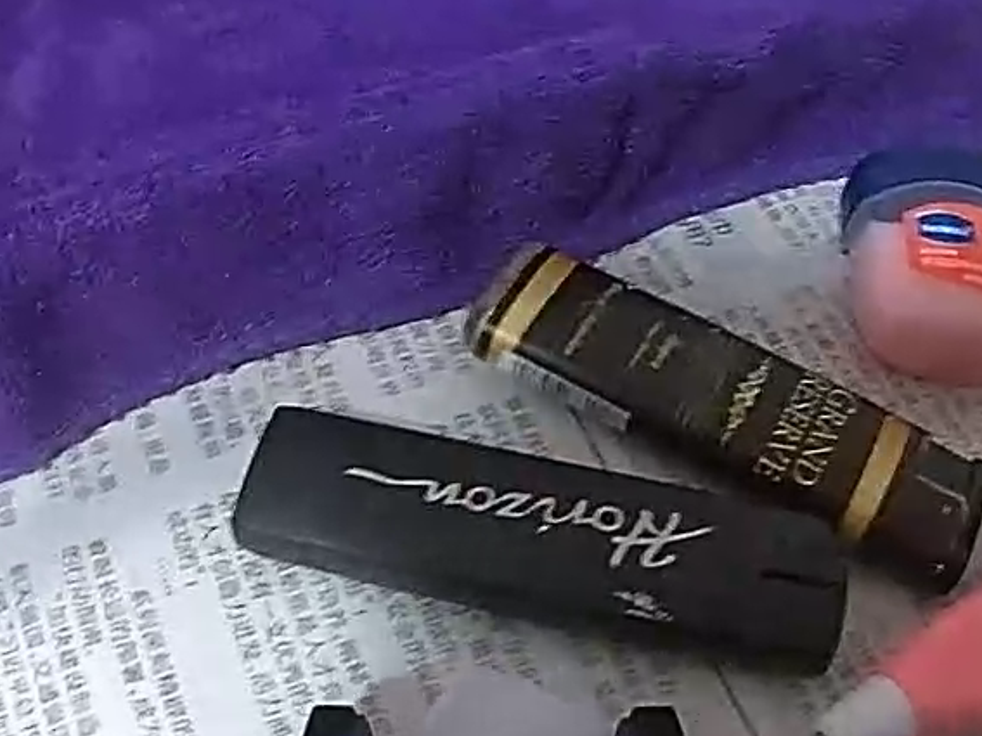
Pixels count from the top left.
**Now determine: the black-gold bar at (712, 395) or the purple towel at (290, 12), which is farther from the camera? Tell me briefly.**
The purple towel.

**The black-gold bar at (712, 395) length? Tell me briefly.**
Best guess, 3.1 inches.

**Any idea how far the purple towel at (290, 12) is from the black-gold bar at (712, 395)? Tell me briefly.**
roughly 4.8 inches

